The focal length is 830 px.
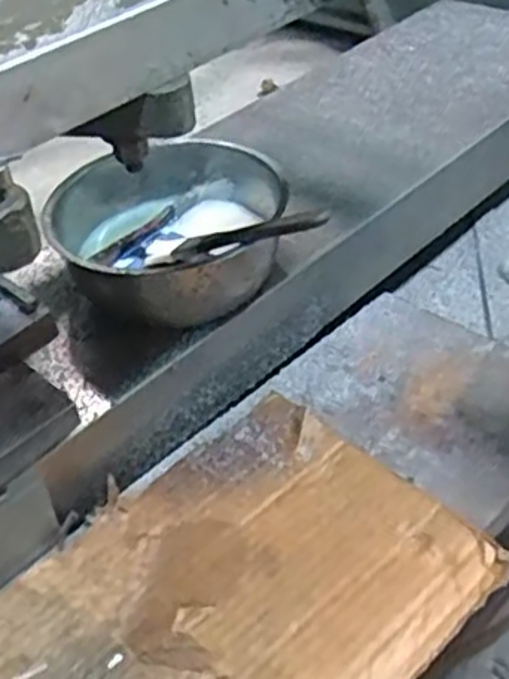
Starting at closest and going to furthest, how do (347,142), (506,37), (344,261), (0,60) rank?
(0,60)
(344,261)
(347,142)
(506,37)

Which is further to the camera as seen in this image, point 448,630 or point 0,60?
point 448,630

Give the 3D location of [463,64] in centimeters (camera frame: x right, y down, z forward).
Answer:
(24.1, -31.6, 93.9)

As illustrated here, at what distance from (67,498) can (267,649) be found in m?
0.182

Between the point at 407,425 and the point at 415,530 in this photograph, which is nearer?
the point at 415,530

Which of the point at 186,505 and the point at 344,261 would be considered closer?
the point at 186,505

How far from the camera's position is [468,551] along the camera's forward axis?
52.7 cm

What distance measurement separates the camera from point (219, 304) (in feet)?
2.026

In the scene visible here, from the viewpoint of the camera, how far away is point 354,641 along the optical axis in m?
0.496

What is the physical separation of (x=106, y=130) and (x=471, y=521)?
13.48 inches

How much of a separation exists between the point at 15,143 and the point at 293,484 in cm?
32.5

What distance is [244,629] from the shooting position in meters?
0.506

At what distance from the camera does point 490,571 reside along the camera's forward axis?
0.518m

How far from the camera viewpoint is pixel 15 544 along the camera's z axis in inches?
21.77

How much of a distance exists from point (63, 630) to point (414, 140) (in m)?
0.553

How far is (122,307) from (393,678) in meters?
0.301

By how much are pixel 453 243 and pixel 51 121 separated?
2.003ft

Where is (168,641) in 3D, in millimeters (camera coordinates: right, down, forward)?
(-50, 173, 503)

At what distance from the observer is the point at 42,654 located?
20.14 inches

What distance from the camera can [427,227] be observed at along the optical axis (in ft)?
2.741

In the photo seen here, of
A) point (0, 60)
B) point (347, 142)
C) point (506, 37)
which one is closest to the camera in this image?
point (0, 60)

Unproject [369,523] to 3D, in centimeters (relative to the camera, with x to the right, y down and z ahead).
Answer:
(7.3, 11.5, 55.2)

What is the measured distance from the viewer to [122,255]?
0.661 m
